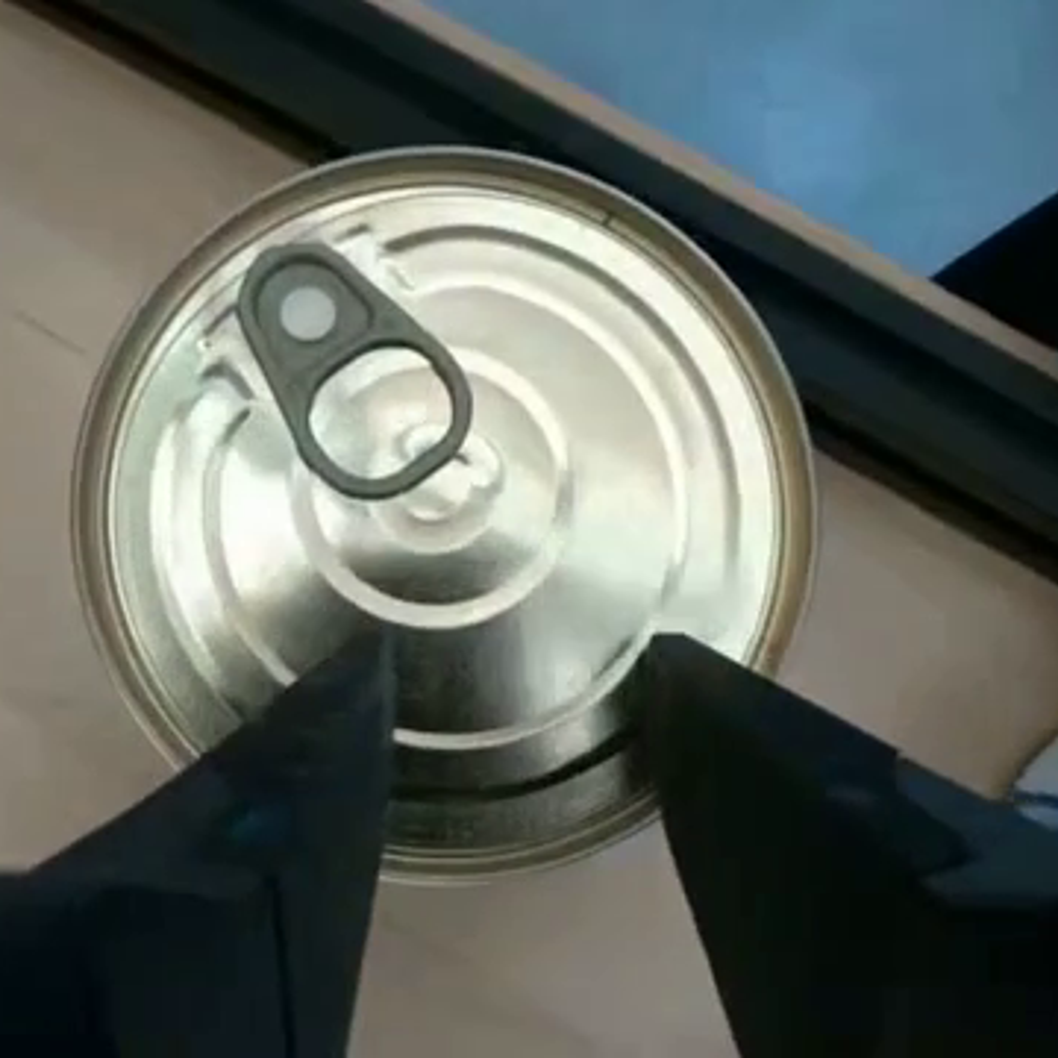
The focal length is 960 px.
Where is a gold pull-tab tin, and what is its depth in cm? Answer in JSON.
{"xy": [442, 442], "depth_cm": 10.8}
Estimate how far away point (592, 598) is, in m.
0.110
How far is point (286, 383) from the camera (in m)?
0.108
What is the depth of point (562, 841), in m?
0.109
